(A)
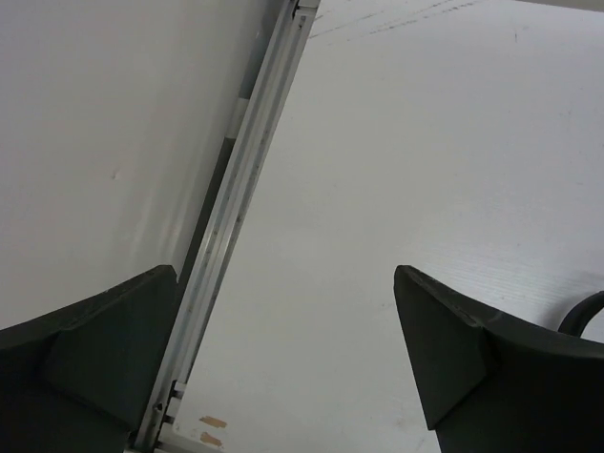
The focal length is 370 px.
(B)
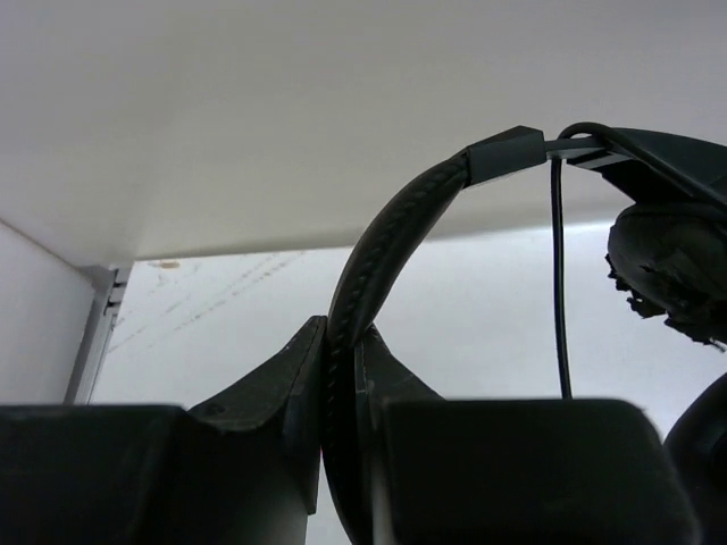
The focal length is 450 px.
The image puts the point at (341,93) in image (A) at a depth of 0.532 metres.
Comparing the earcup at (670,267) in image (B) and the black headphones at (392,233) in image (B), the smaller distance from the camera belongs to the black headphones.
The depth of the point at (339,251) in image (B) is 0.537 metres.
